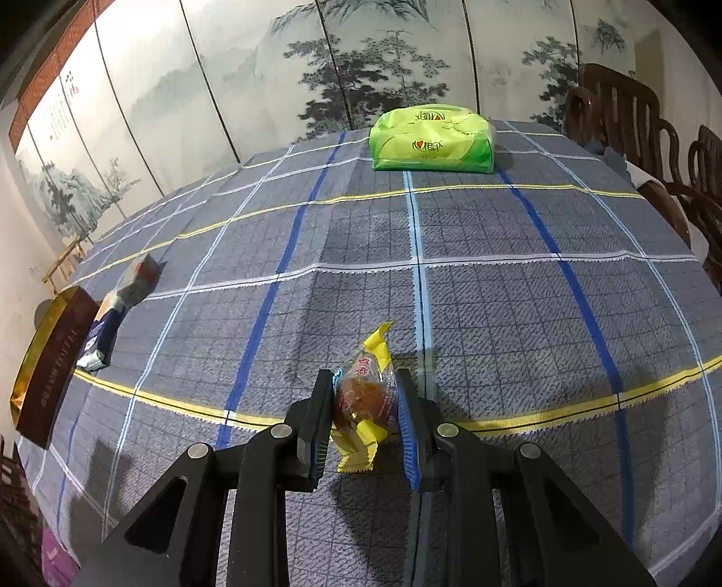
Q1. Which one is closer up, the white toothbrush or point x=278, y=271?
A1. I'd need a view that shows the white toothbrush, and this one doesn't.

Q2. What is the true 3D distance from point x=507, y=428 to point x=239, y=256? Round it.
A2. 27 centimetres.

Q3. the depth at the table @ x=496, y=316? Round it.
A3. 16 centimetres.

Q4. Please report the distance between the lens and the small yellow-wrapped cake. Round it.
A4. 9 centimetres.

